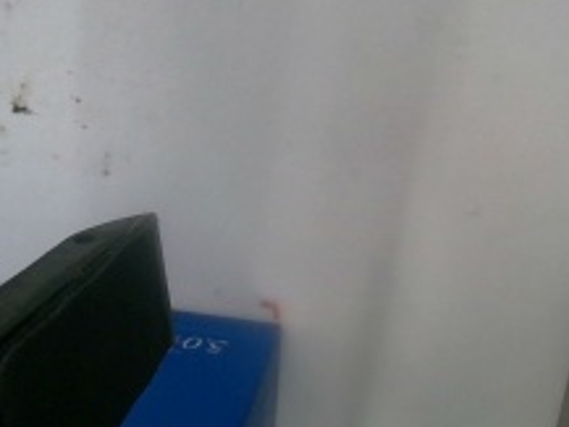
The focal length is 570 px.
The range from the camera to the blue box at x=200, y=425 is 20cm.
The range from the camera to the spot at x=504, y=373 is 26cm.
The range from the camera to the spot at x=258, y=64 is 24cm.
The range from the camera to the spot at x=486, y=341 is 26cm.
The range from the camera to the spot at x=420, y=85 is 23cm.
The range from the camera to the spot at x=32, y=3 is 25cm.
